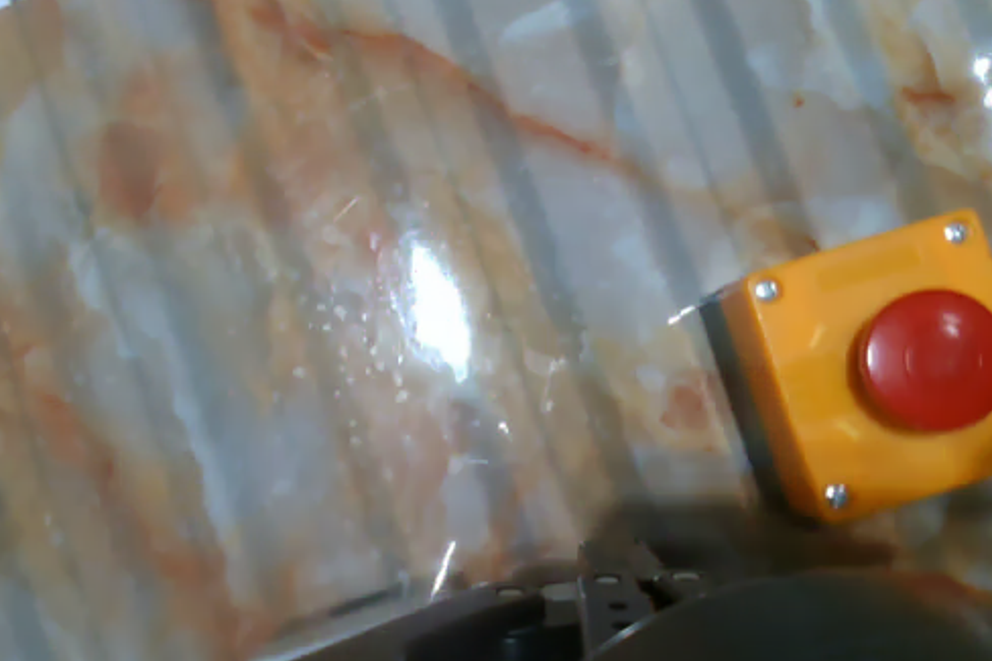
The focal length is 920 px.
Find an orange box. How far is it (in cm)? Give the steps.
Pixel: (873, 367)
Edge pixels: (846, 246), (923, 497)
Size in the image = √((923 - 846)² + (497 - 246)²) = 263 px
Real size ≈ 7.7 cm
Distance = focal length · real size / size in the image = 920 · 7.7 / 263 = 26.9 cm
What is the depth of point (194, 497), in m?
0.343
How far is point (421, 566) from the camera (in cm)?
33.8
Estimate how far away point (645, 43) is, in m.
0.346
